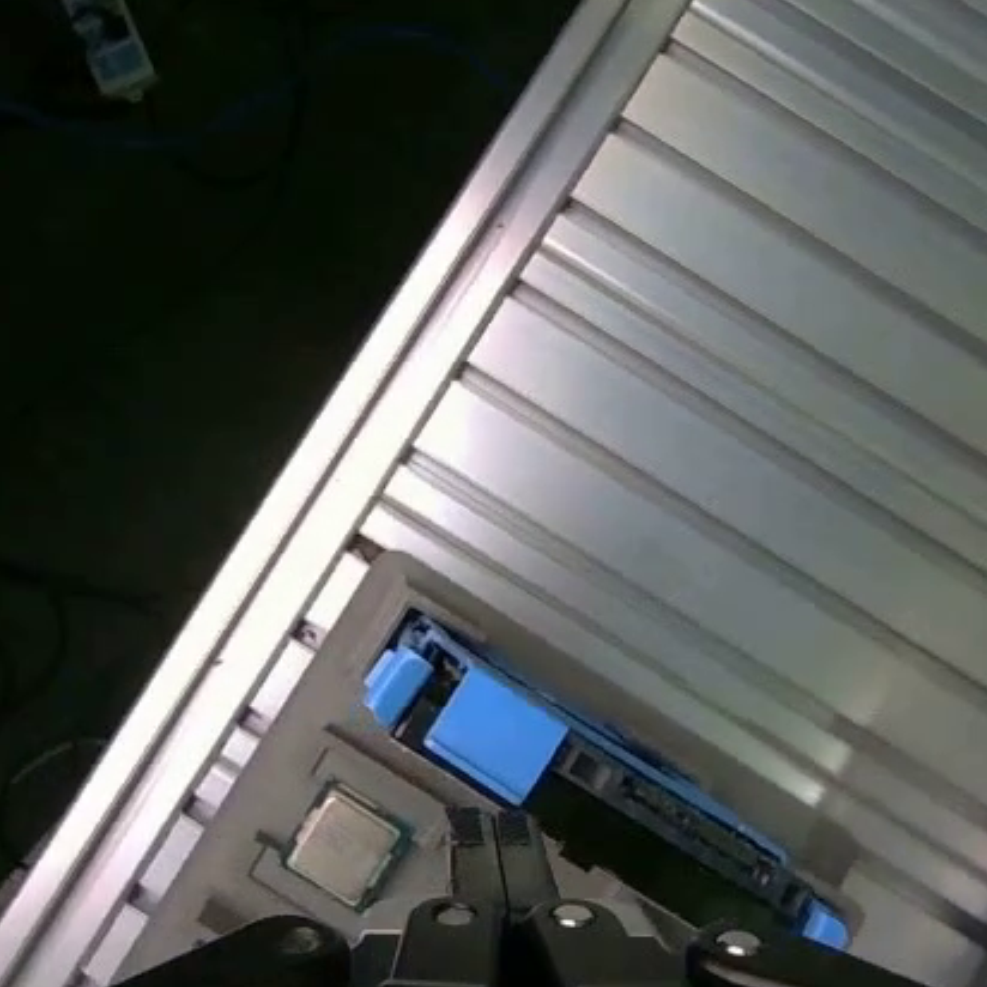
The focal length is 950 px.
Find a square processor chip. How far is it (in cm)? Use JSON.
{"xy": [341, 844], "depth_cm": 34.4}
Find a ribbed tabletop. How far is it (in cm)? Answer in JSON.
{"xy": [815, 334], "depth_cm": 38.0}
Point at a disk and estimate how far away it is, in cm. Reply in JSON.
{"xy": [504, 741], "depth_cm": 21.1}
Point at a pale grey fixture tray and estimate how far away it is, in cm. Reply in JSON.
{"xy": [276, 751], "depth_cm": 35.8}
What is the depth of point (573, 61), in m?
0.38
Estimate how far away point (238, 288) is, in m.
1.21
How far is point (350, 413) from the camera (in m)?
0.37
